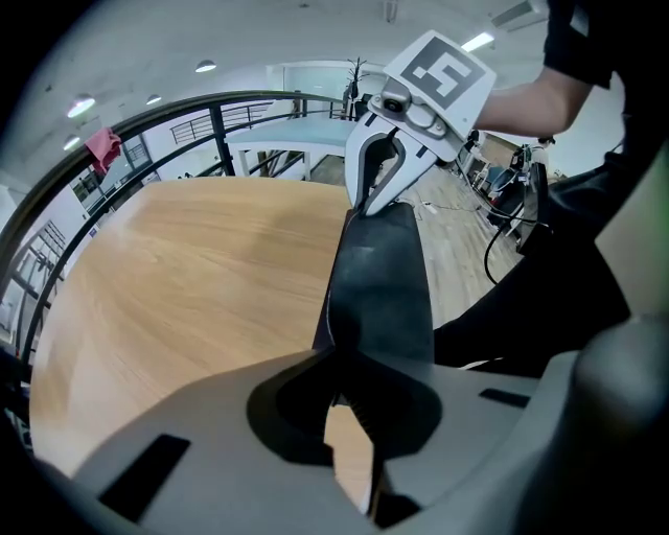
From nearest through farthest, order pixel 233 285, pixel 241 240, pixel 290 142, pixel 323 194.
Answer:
pixel 233 285
pixel 241 240
pixel 323 194
pixel 290 142

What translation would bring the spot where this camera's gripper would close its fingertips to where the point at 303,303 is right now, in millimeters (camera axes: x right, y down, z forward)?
(-38, -19, 35)

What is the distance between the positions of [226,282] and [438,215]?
6.774ft

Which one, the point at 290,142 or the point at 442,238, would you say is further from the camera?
the point at 442,238

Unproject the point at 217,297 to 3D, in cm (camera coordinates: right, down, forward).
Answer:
(-12.0, 3.1, 13.8)

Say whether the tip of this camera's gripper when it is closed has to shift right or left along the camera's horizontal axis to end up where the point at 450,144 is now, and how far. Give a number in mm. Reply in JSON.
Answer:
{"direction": "right", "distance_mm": 103}

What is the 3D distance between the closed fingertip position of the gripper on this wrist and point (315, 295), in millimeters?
56

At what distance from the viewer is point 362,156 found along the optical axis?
5.92 inches

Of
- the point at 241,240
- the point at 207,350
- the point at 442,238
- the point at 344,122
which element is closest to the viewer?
the point at 207,350

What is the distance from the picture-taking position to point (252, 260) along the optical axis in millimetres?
167

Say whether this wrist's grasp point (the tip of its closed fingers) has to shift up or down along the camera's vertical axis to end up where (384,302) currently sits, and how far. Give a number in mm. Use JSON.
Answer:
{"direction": "up", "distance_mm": 22}

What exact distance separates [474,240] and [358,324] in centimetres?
207.0

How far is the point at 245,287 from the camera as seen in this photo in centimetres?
14.8

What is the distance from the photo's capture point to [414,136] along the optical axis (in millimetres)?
120

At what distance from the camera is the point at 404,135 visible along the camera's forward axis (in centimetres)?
12.5

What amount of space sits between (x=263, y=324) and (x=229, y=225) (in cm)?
15.9

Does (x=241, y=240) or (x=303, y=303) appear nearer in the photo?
(x=303, y=303)

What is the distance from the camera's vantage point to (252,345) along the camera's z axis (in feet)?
0.39

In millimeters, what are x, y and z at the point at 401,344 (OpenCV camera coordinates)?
(57, 66, 121)

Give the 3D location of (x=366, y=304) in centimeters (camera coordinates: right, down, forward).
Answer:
(2.7, 3.3, 13.5)

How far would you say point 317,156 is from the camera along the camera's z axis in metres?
2.14

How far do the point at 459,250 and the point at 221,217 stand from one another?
5.888ft

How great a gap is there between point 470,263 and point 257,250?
68.77 inches

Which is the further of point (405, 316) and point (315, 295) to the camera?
point (315, 295)

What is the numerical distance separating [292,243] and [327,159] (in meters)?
2.67

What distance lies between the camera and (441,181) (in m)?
2.28

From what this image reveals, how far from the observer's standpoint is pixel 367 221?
0.565ft
